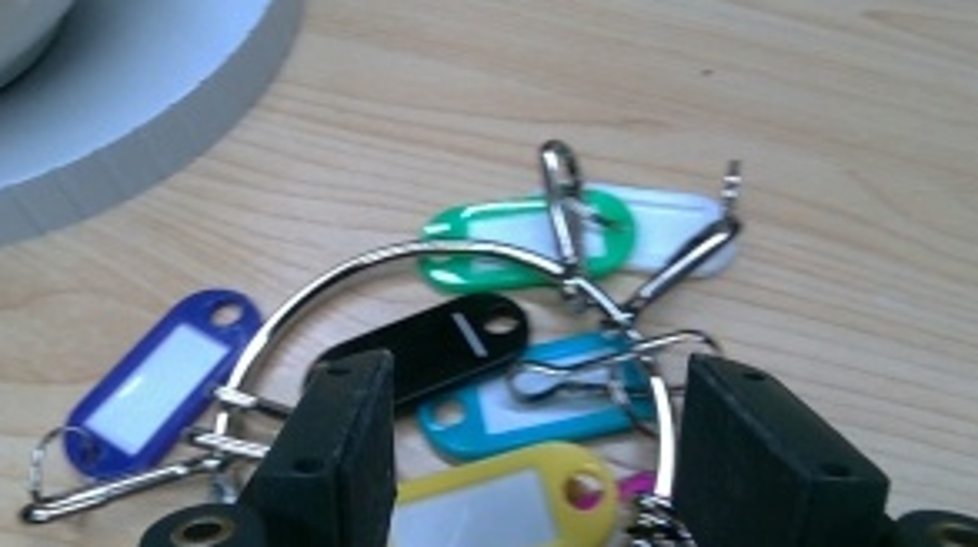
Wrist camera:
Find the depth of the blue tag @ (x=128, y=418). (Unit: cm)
14.2 cm, roughly.
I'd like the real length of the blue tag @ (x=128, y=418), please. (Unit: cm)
I'd guess 4.8 cm.
